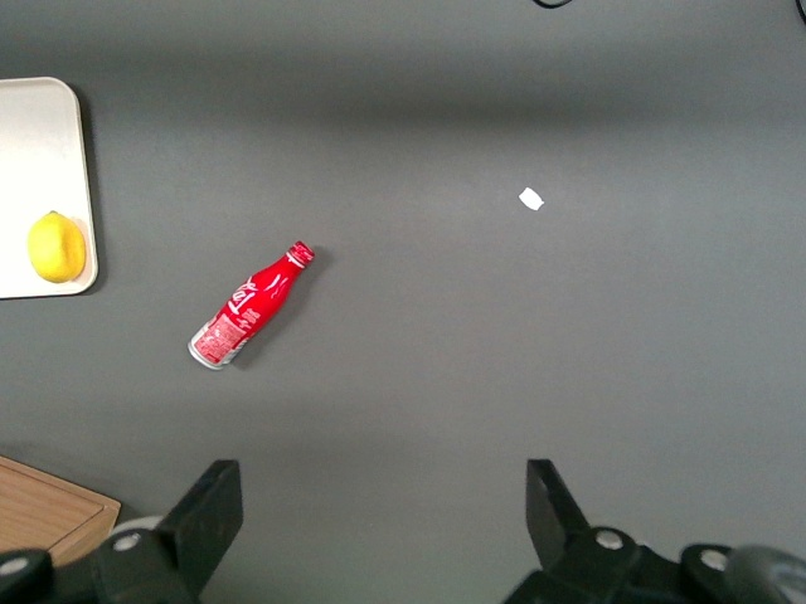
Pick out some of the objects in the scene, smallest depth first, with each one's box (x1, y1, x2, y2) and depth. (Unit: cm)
- red Coca-Cola bottle: [188, 242, 315, 370]; 54.4 cm
- small white paper piece: [520, 187, 544, 210]; 57.8 cm

